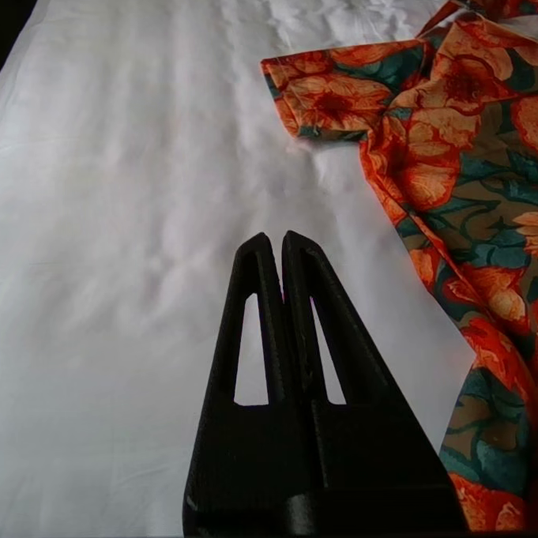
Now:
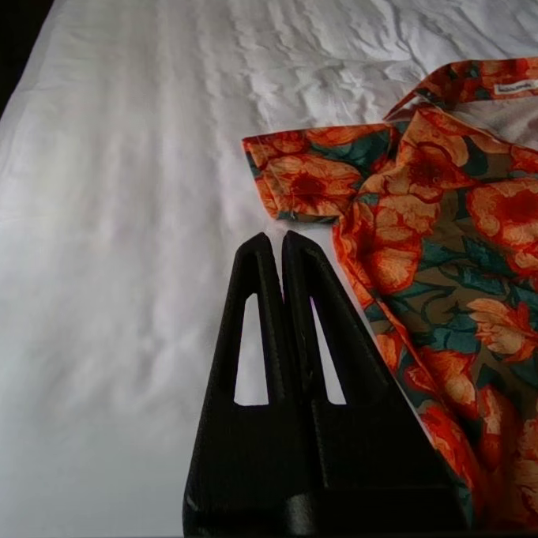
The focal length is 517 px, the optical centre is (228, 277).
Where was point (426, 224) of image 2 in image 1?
[465, 139]
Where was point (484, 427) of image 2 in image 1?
[537, 343]
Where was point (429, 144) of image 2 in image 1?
[468, 56]
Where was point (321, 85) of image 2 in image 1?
[346, 7]
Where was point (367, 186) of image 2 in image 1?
[399, 101]
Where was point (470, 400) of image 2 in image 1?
[519, 315]
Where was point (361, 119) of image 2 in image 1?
[391, 38]
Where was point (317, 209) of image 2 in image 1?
[342, 124]
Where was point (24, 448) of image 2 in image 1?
[20, 367]
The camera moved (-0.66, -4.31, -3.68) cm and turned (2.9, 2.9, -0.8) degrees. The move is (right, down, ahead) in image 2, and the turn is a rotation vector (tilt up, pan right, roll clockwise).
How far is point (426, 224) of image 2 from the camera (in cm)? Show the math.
Match in image 1: (465, 139)
Lens distortion: small
Corrected for the turn = (465, 139) rotated by (-2.9, -2.9, 0.8) degrees = (433, 172)
Parallax in y = 172 - 224 = -52 px
Pixels from centre = 172 - 277 = -105 px
Depth = (focal length * move down - pixels from centre * move ahead) / parallax = (517 * (-4.31) - (-105) * (-3.68)) / (-52) = (-2228.27 - 386.4) / (-52) = -2614.67 / (-52) = 50.3 cm
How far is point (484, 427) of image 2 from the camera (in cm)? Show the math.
Match in image 1: (537, 343)
Lens distortion: small
Corrected for the turn = (537, 343) rotated by (-2.9, -2.9, 0.8) degrees = (504, 372)
Parallax in y = 372 - 427 = -55 px
Pixels from centre = 372 - 277 = 95 px
Depth = (focal length * move down - pixels from centre * move ahead) / parallax = (517 * (-4.31) - 95 * (-3.68)) / (-55) = (-2228.27 - (-349.6)) / (-55) = -1878.67 / (-55) = 34.2 cm
